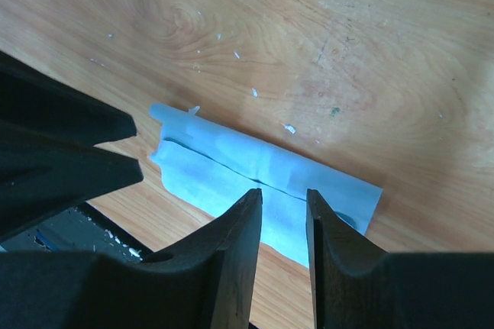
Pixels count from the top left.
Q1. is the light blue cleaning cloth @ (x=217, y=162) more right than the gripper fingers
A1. No.

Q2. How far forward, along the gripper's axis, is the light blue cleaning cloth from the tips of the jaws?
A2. 35 mm.

